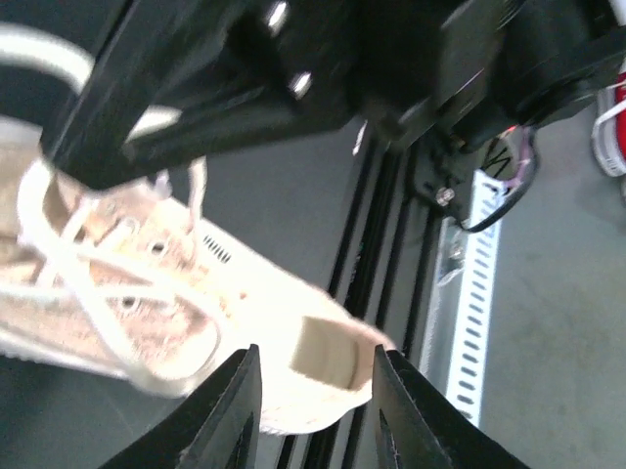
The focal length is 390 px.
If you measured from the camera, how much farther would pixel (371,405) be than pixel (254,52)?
Roughly 6.0 in farther from the camera.

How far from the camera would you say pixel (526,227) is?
Its depth is about 15.9 in.

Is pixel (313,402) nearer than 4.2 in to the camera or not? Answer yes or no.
no

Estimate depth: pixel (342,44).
About 3.7 in.

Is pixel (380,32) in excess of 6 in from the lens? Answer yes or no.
no

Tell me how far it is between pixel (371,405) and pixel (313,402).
Around 4.0 in, point to point.

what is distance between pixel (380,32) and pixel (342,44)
approx 0.4 in

